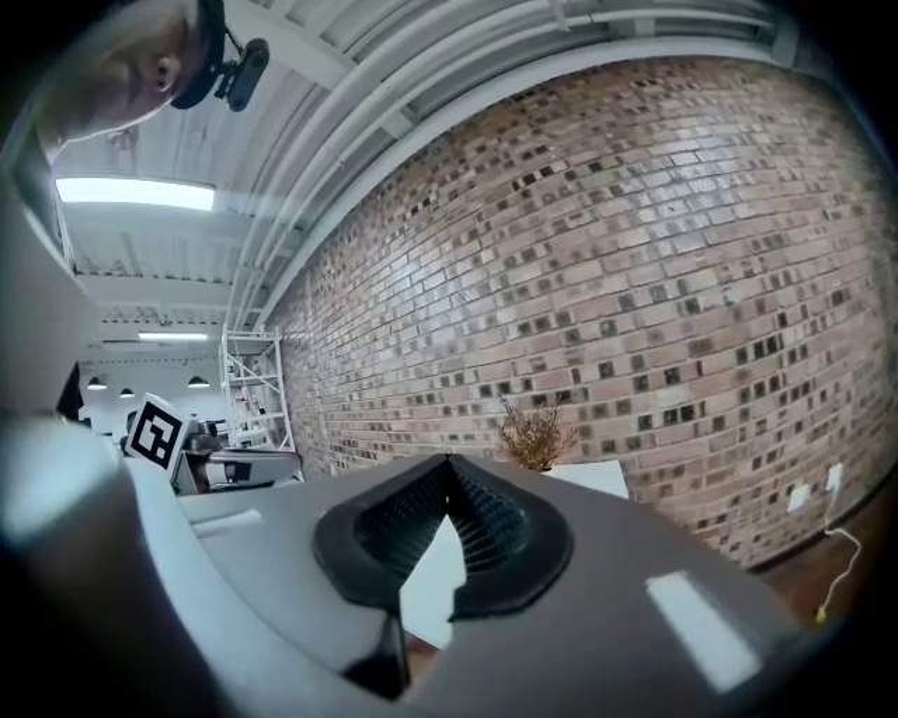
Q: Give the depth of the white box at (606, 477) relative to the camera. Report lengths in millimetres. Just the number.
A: 456
